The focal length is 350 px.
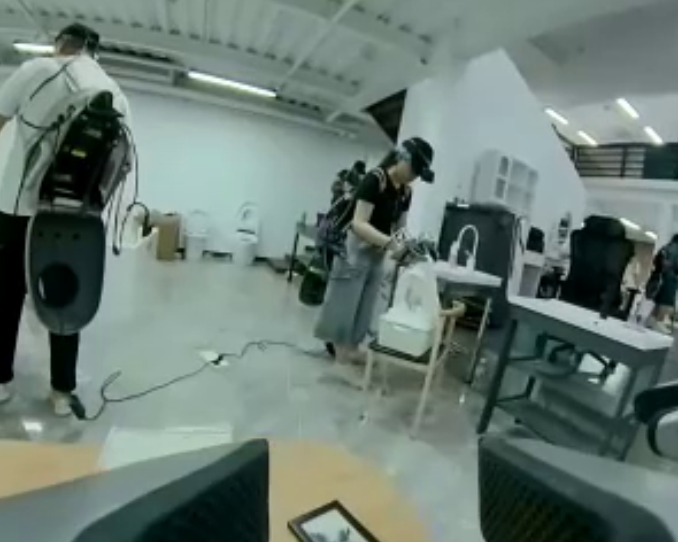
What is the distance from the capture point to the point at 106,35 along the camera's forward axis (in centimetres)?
326.5

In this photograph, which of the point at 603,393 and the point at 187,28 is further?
the point at 187,28

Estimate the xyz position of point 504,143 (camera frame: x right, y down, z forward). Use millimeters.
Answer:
(2113, -1672, 4028)

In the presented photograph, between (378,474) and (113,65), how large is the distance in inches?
223.48

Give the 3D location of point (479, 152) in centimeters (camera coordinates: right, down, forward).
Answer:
(168.2, -145.5, 387.6)

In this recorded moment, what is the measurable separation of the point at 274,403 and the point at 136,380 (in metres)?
0.754

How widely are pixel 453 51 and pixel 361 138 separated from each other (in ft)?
9.936

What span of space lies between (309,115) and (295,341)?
4150 millimetres

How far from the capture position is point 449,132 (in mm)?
2873

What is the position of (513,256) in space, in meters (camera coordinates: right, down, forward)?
(1.424, -0.127, 2.615)

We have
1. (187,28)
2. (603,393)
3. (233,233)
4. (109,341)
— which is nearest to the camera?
(603,393)

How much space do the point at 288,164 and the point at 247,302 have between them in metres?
3.002

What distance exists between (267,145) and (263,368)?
14.202 feet

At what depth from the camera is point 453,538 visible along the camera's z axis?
98.1 cm

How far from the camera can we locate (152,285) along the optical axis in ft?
11.314

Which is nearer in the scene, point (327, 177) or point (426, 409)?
point (426, 409)

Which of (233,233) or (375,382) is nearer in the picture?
(375,382)

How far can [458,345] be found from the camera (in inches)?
94.21

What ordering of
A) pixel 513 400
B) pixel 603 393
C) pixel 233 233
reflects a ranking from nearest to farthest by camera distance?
pixel 603 393 < pixel 513 400 < pixel 233 233

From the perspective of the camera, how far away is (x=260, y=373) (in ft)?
6.720

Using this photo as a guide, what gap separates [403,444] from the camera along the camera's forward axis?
1.535 m

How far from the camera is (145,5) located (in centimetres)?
293.1

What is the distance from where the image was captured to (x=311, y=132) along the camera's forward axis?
5.679m
